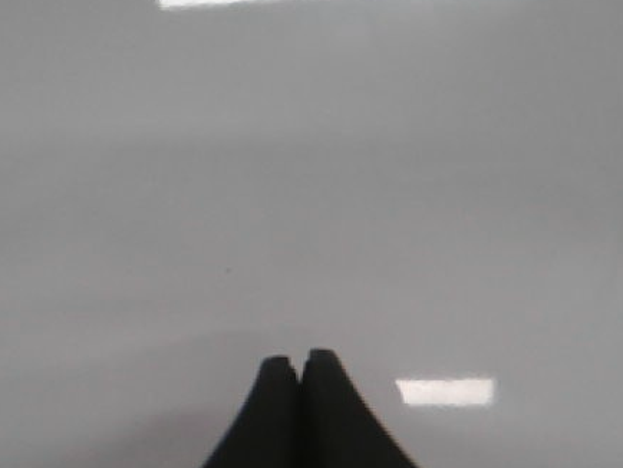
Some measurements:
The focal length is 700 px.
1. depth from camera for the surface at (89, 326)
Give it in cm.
Maybe 16.4 centimeters.
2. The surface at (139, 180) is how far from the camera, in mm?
165 millimeters.
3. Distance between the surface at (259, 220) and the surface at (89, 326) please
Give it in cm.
They're about 4.6 centimeters apart.
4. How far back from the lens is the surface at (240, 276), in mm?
Roughly 164 millimeters from the viewpoint.
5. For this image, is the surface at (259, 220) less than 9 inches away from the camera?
yes
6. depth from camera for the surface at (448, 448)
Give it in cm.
I'd say 16.3 centimeters.
